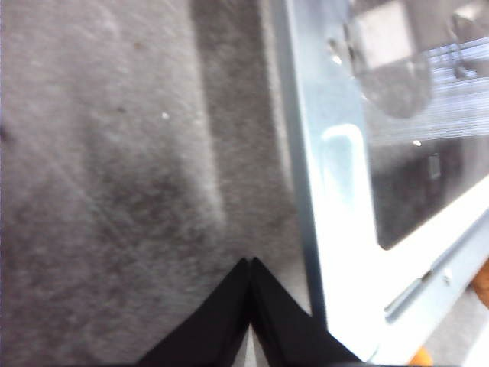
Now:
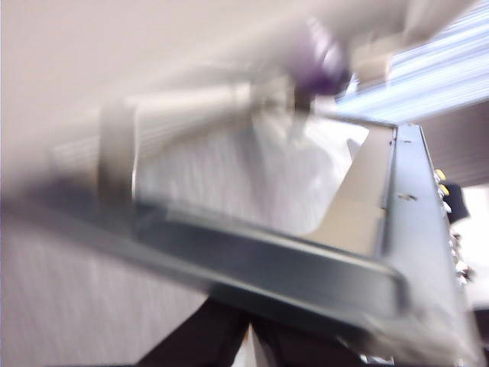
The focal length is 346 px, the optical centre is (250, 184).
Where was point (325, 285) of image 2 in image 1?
moved
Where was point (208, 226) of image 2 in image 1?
moved
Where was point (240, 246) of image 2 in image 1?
moved
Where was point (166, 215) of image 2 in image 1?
moved
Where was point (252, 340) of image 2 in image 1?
moved
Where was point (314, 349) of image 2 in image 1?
on the gripper
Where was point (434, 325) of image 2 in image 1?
moved
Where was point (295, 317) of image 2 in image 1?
on the gripper
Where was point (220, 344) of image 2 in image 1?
on the gripper
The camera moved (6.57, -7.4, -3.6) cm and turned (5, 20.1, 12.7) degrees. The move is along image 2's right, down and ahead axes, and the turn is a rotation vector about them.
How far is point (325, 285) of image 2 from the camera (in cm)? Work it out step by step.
Same point in image 1: it moved, so can't triangulate
Depth by eye ≈ 8.5 cm
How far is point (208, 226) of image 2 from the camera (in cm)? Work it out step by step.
Same point in image 1: it moved, so can't triangulate
Depth by eye ≈ 10.8 cm
